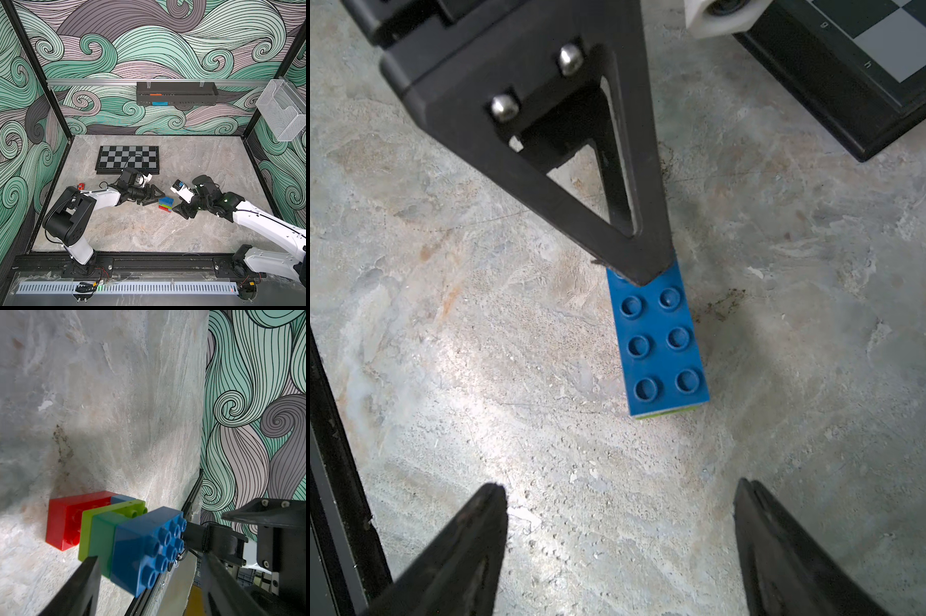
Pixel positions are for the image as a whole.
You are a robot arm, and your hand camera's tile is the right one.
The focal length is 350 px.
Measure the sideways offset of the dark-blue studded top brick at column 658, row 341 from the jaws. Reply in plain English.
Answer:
Maybe 19 millimetres right.
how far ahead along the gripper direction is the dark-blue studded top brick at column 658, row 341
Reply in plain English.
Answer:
Around 69 millimetres forward.
